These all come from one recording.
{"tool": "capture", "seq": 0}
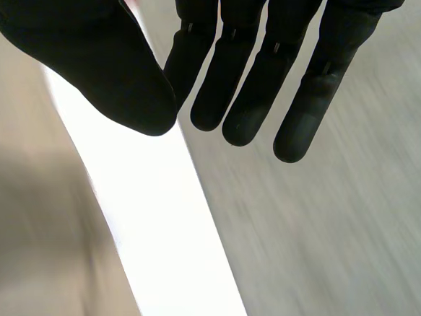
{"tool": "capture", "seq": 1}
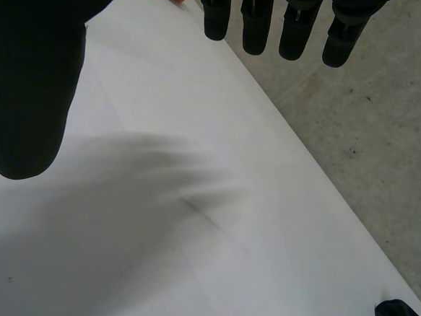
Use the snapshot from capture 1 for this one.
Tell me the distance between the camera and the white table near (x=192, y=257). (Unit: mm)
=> approximately 194 mm
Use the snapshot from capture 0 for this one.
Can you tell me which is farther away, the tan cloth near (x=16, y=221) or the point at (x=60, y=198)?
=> the point at (x=60, y=198)
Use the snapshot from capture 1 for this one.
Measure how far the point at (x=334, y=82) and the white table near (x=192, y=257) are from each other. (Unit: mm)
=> approximately 594 mm
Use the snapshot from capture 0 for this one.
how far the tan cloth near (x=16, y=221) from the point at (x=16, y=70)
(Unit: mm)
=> approximately 163 mm
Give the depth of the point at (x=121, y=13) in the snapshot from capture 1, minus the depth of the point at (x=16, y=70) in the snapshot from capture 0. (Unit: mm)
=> 77 mm
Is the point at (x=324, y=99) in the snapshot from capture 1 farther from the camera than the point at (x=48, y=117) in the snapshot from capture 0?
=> yes
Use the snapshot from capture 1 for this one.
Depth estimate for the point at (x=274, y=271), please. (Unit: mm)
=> approximately 255 mm
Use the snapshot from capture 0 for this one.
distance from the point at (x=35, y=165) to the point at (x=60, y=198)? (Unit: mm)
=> approximately 39 mm
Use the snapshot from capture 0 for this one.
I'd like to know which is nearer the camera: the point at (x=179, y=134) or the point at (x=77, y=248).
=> the point at (x=77, y=248)
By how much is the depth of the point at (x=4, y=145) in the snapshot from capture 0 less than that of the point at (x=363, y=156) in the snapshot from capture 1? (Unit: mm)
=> 372 mm
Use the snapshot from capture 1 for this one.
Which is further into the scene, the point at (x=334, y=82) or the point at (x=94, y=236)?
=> the point at (x=334, y=82)
